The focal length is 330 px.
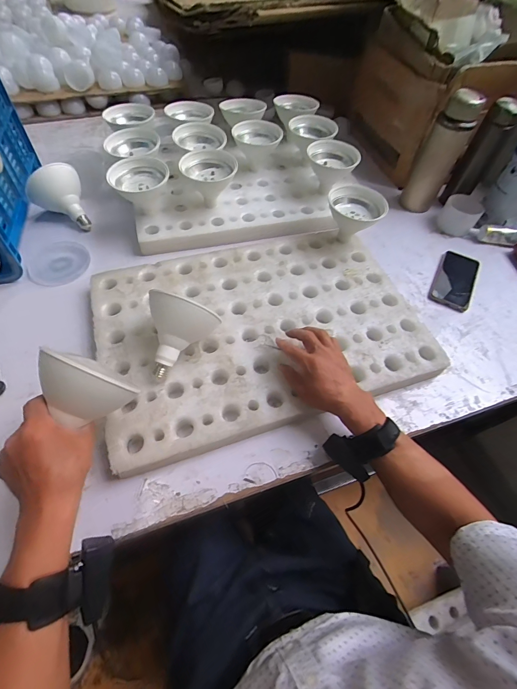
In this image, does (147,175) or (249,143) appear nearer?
(147,175)

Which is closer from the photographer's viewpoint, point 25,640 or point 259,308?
point 25,640

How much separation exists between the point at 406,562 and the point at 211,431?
1100 mm

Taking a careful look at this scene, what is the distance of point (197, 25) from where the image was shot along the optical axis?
105.9 cm

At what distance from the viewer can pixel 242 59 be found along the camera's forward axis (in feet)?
3.620

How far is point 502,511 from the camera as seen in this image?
1243 millimetres

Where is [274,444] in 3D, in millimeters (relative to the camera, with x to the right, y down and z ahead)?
(25, 153, 499)

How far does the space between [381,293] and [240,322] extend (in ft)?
0.961

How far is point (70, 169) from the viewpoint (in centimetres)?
71.4

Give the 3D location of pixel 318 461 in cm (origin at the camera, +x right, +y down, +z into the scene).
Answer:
(9.0, 17.7, 48.9)

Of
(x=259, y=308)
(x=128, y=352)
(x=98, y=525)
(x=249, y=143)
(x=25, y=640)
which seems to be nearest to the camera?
(x=25, y=640)

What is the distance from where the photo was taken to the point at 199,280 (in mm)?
626

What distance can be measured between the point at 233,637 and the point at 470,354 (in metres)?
0.611

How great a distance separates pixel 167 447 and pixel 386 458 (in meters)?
0.297

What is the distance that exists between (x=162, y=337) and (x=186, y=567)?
35.2 centimetres

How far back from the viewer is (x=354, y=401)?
44.9 centimetres

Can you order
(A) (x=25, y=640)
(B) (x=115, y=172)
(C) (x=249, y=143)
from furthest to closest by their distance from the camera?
(C) (x=249, y=143)
(B) (x=115, y=172)
(A) (x=25, y=640)

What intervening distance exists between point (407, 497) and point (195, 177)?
702 mm

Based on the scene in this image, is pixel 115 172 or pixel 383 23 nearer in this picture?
pixel 115 172

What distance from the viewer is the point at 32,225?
2.380 feet

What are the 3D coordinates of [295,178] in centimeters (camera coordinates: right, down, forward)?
(9.7, -42.9, 84.3)

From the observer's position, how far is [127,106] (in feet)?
2.656

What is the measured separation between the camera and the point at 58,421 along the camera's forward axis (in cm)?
34.6
